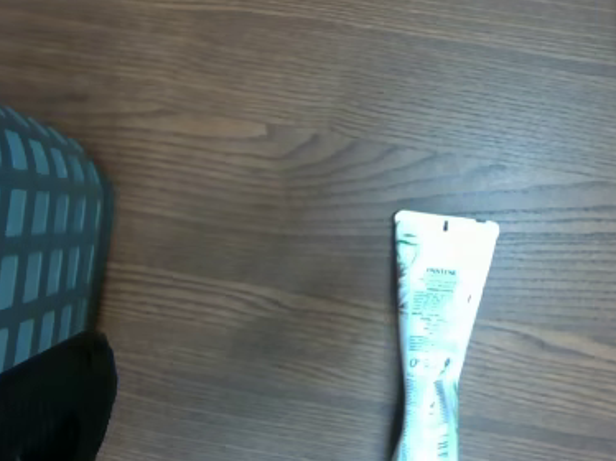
Does the white tube at (443, 244) lie closer than 20 cm to the tips of the claw?
A: No
B: Yes
A

